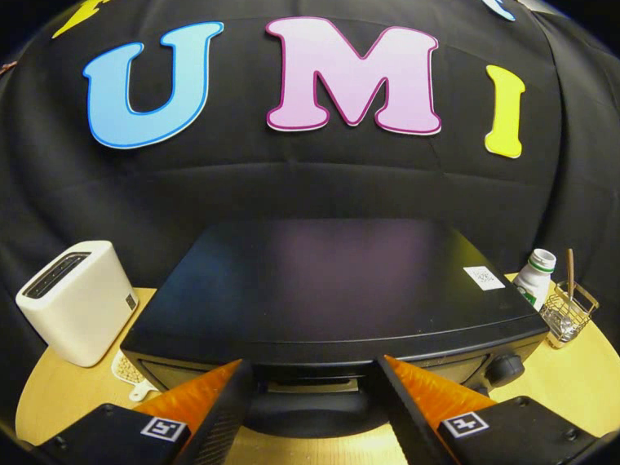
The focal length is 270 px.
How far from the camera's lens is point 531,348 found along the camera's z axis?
140mm

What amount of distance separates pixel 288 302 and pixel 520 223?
802 mm

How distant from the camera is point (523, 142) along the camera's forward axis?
511mm

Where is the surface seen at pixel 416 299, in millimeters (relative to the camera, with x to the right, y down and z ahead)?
(78, 55, 179)

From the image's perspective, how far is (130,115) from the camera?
400 millimetres

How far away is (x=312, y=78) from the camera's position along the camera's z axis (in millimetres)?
426

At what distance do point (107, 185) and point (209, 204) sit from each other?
10.10 inches

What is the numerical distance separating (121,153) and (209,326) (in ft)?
1.66

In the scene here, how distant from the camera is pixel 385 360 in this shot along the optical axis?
0.407 ft

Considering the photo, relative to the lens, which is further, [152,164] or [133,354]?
[152,164]

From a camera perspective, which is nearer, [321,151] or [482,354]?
[482,354]

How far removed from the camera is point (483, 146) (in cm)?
51.4

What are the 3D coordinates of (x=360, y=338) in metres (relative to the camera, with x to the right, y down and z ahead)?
(0.030, 0.073, 0.147)

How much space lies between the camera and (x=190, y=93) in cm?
40.8

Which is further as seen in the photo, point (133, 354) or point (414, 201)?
point (414, 201)

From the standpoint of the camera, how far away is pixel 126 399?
0.24m

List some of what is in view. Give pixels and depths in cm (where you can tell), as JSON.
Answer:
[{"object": "toaster oven", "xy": [326, 292], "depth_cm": 19.2}, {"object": "wire basket", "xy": [569, 311]}, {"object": "small sticker", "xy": [484, 277], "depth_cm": 20.0}, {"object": "round knob", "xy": [507, 369], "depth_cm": 13.6}, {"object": "white bottle", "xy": [533, 278], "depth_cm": 24.5}]

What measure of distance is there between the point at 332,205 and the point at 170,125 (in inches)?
15.12
